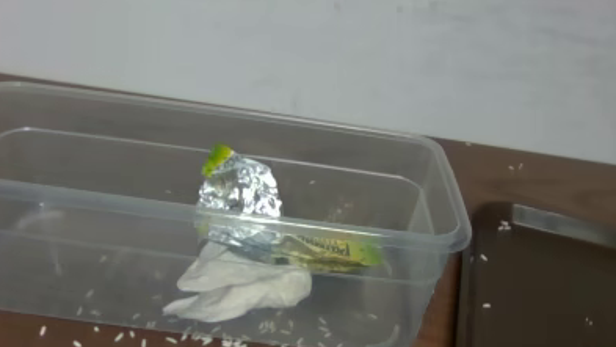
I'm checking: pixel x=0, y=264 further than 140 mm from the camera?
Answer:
yes
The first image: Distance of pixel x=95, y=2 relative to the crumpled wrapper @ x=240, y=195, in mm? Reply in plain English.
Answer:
Going straight from the crumpled wrapper @ x=240, y=195 to pixel x=95, y=2 covers 352 mm.
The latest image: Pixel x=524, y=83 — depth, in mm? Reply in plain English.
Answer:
Pixel x=524, y=83 lies at roughly 585 mm from the camera.
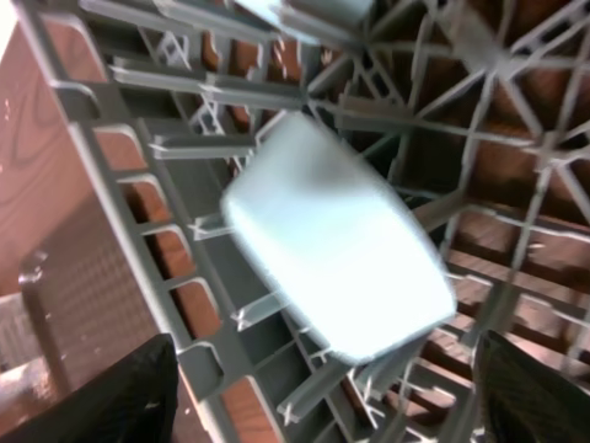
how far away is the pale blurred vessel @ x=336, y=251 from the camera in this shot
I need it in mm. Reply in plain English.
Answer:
Looking through the camera, the pale blurred vessel @ x=336, y=251 is about 143 mm away.
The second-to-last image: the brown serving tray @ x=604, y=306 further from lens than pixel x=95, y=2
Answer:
no
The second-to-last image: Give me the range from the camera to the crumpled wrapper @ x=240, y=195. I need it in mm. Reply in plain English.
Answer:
The distance from the camera to the crumpled wrapper @ x=240, y=195 is 371 mm.
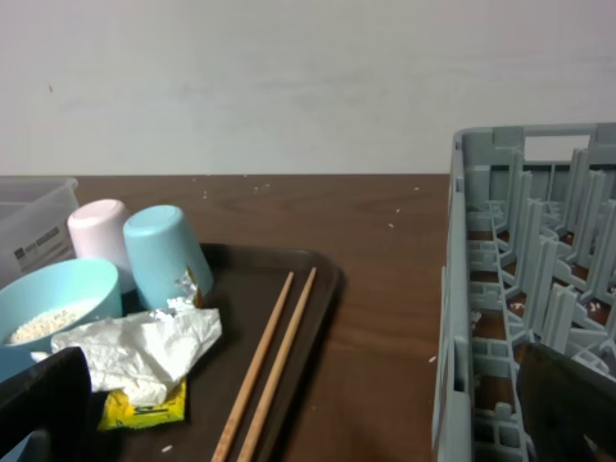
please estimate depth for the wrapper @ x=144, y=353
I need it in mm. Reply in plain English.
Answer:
From the viewpoint of this photo, the wrapper @ x=144, y=353 is 304 mm away.
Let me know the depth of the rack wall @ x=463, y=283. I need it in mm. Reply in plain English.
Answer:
The rack wall @ x=463, y=283 appears at a camera distance of 222 mm.
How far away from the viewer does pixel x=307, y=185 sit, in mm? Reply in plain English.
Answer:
The estimated depth of pixel x=307, y=185 from the camera is 613 mm.
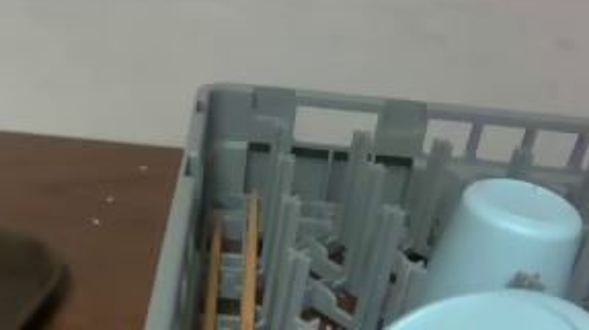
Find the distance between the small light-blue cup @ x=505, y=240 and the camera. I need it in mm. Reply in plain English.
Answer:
Relative to the camera, the small light-blue cup @ x=505, y=240 sits at a depth of 322 mm.
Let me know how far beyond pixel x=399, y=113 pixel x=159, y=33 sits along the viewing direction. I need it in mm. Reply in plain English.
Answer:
The distance from the camera to pixel x=159, y=33 exceeds that to pixel x=399, y=113 by 78 mm.
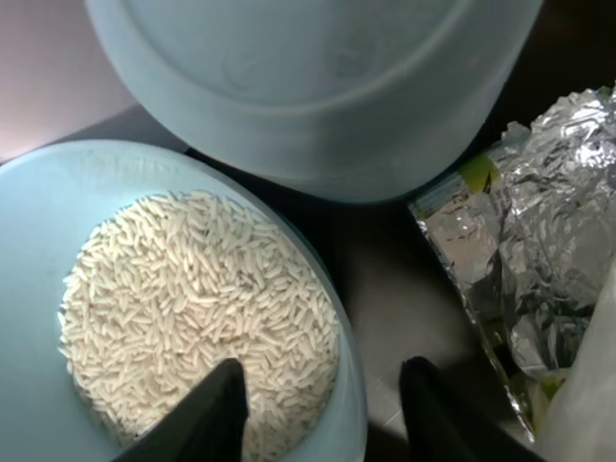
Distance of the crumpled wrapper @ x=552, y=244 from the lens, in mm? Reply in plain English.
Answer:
The estimated depth of the crumpled wrapper @ x=552, y=244 from the camera is 99 mm.
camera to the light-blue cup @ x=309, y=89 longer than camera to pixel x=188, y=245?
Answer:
no
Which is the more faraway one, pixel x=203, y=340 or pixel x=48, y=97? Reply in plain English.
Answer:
Of the two, pixel x=203, y=340 and pixel x=48, y=97, the farther is pixel x=203, y=340.
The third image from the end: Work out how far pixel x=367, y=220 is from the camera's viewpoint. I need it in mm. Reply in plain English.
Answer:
The range from the camera to pixel x=367, y=220 is 502 mm.
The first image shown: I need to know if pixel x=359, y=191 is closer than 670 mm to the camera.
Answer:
yes
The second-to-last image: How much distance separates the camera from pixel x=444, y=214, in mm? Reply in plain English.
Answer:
From where the picture was taken, pixel x=444, y=214 is about 496 mm away.
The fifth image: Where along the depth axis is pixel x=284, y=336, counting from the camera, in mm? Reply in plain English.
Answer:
Seen from the camera, pixel x=284, y=336 lies at a depth of 134 mm.
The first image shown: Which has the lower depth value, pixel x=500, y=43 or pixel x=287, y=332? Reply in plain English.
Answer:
Weighing pixel x=500, y=43 against pixel x=287, y=332 for camera distance, the nearer is pixel x=287, y=332.
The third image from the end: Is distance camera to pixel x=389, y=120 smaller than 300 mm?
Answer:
no
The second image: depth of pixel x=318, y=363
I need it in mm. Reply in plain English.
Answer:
Pixel x=318, y=363 is at a depth of 289 mm.
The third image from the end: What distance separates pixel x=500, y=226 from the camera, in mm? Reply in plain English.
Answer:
Pixel x=500, y=226 lies at roughly 434 mm from the camera.
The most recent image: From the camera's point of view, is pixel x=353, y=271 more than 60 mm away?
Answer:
yes
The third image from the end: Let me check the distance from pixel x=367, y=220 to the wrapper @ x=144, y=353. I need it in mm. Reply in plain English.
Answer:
Pixel x=367, y=220 and the wrapper @ x=144, y=353 sit about 294 mm from each other.
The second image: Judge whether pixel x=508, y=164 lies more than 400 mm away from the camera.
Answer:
no
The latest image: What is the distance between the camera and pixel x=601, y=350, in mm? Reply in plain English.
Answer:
The depth of pixel x=601, y=350 is 83 mm.
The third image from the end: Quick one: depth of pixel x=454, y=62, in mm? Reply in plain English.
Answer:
The estimated depth of pixel x=454, y=62 from the camera is 512 mm.
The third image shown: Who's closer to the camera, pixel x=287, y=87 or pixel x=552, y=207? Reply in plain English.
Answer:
Of pixel x=287, y=87 and pixel x=552, y=207, the lower depth value goes to pixel x=552, y=207.
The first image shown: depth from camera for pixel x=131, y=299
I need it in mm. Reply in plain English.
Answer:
Pixel x=131, y=299 has a depth from the camera of 296 mm.
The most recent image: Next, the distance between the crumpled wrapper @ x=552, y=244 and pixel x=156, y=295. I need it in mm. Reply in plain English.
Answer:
A string stretched from the crumpled wrapper @ x=552, y=244 to pixel x=156, y=295 would measure 118 mm.
